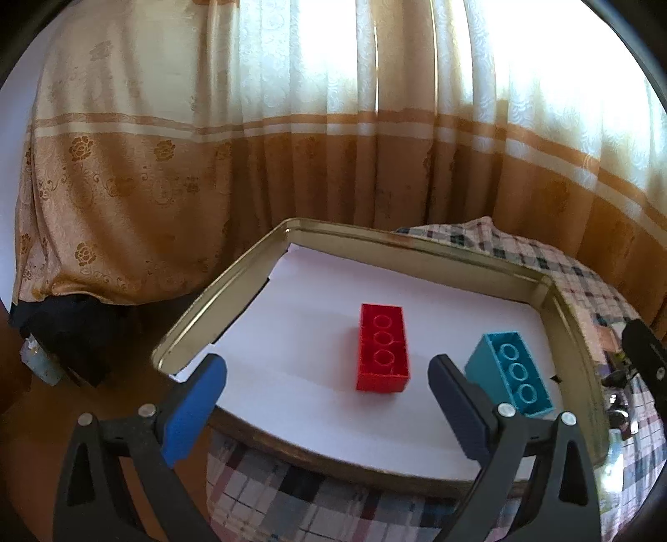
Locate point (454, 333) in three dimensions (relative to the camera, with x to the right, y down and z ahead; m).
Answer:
(0.106, 0.040, 0.190)

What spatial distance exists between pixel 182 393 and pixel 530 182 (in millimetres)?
595

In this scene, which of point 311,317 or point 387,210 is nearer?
point 311,317

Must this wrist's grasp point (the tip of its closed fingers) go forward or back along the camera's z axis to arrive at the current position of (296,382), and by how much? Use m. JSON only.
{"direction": "forward", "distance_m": 0.027}

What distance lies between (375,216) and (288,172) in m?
0.39

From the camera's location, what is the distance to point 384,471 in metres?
0.07

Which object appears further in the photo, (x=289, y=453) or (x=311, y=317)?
(x=311, y=317)

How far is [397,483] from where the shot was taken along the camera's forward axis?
0.273 feet

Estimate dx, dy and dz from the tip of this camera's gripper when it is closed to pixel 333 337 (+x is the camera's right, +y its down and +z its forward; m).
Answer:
(0.006, 0.004, 0.058)

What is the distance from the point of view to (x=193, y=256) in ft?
3.03

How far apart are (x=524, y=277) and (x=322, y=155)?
2.229ft

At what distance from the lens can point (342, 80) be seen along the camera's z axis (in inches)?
20.45

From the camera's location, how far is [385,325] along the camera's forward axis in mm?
177

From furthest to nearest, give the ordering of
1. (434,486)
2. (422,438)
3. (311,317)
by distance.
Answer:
(311,317) > (422,438) > (434,486)

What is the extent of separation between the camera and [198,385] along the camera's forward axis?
0.08m

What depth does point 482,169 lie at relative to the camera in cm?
41.5

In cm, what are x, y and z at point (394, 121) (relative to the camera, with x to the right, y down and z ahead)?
(15.4, -37.0, 47.3)

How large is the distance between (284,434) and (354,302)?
12.5 cm

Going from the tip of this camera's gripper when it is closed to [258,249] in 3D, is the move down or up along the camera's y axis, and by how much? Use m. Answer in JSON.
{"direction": "up", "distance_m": 0.066}

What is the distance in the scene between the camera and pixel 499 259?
205 millimetres

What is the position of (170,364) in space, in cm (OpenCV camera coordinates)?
(-9.5, 4.8, 13.0)

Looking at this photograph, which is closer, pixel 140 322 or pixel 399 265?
pixel 399 265

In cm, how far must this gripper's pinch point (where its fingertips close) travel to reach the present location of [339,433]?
5.1

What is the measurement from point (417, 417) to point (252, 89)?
3.543ft

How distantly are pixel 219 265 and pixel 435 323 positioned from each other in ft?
3.43

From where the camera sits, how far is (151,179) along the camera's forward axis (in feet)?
2.13

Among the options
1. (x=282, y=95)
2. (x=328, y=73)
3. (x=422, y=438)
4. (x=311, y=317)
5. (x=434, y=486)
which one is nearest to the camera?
(x=434, y=486)
